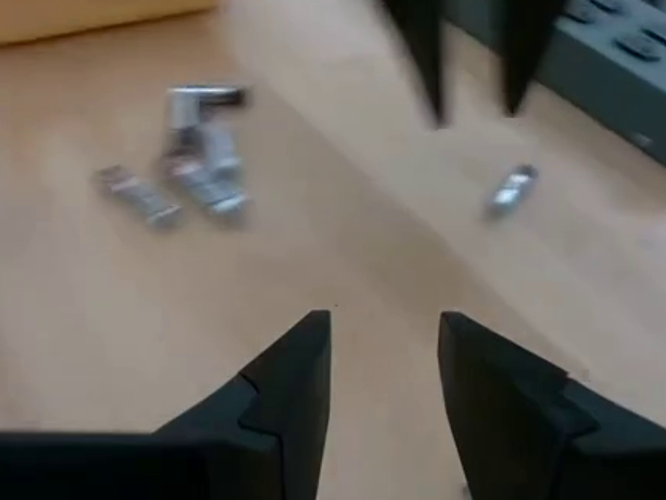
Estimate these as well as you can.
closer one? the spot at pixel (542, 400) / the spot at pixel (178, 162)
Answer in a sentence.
Checking the spot at pixel (542, 400) against the spot at pixel (178, 162), the one with less depth is the spot at pixel (542, 400).
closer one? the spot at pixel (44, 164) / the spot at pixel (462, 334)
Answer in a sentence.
Checking the spot at pixel (44, 164) against the spot at pixel (462, 334), the one with less depth is the spot at pixel (462, 334).
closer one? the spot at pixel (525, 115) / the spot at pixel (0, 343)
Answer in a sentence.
Checking the spot at pixel (525, 115) against the spot at pixel (0, 343), the one with less depth is the spot at pixel (0, 343).
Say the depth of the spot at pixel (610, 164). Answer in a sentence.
The distance from the camera to the spot at pixel (610, 164) is 31.5cm.
